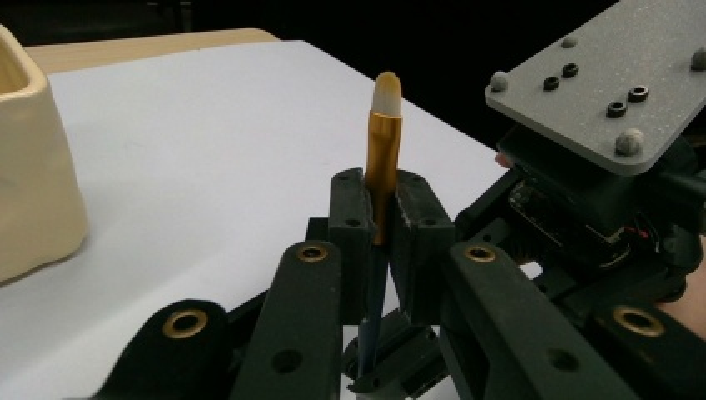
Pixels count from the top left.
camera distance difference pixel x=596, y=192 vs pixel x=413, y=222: 2.2 cm
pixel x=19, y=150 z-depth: 15.5 cm
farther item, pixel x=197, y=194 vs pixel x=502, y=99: pixel x=197, y=194
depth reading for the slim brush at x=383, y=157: 9.7 cm
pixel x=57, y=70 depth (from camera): 37.8 cm
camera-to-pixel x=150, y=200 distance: 26.4 cm
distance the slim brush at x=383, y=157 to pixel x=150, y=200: 22.9 cm
